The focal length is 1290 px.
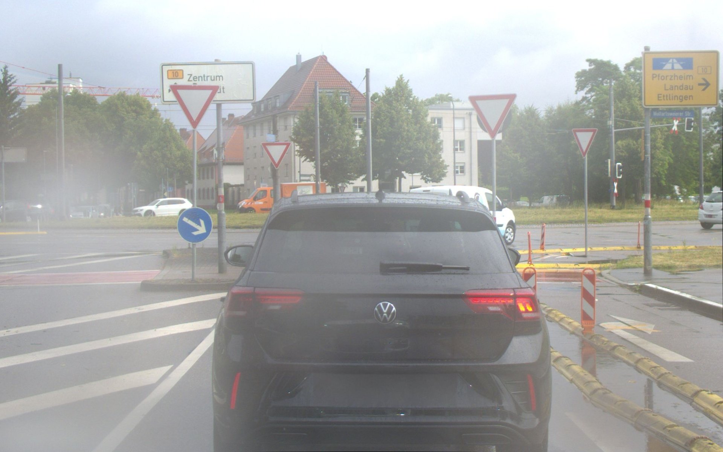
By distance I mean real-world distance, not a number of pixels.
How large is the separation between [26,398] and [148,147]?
15.7 meters

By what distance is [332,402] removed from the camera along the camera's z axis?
622 centimetres

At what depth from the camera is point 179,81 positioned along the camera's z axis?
82.8 feet

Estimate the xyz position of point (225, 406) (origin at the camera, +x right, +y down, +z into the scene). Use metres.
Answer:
(-0.65, 0.89, 6.27)

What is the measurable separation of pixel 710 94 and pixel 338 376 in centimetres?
2061

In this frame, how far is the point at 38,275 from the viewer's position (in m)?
27.5

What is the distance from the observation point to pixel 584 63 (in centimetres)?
2097

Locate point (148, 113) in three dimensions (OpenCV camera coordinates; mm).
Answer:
(-4088, -2089, 25099)

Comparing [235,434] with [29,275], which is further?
[29,275]

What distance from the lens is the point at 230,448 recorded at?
6.22 meters

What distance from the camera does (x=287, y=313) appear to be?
20.7 feet

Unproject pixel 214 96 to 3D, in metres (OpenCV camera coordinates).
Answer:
(-2.38, -2.04, 21.27)

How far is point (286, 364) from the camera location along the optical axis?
6.27 meters

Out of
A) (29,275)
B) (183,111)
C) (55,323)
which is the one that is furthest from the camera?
(29,275)

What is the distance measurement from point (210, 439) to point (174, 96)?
1948cm

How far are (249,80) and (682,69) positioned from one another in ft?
27.9

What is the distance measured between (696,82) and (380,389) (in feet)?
67.2

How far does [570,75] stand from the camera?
25850mm

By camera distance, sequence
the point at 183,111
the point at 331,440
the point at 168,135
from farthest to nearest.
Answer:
the point at 168,135
the point at 183,111
the point at 331,440

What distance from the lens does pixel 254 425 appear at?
245 inches

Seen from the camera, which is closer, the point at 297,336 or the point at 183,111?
the point at 297,336

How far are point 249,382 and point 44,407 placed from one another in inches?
149
